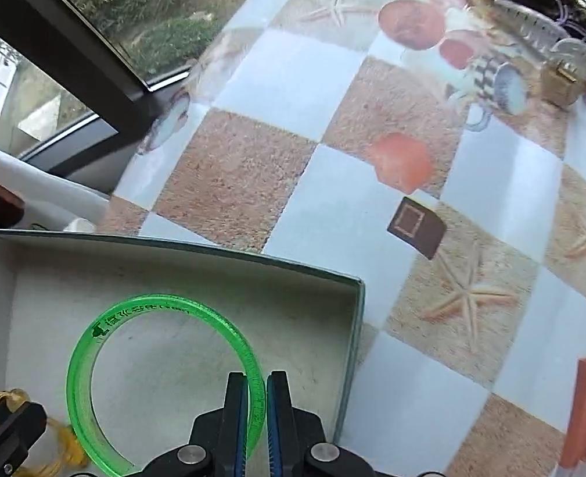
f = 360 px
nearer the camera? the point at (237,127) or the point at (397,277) The point at (397,277)
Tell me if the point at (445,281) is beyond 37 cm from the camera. Nope
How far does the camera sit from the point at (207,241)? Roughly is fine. 17 cm
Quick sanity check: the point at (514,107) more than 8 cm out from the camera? Yep
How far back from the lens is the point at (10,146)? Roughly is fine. 168 cm
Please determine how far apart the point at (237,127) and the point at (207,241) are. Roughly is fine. 6 cm
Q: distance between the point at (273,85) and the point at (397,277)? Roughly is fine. 12 cm
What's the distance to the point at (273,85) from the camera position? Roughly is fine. 19 cm
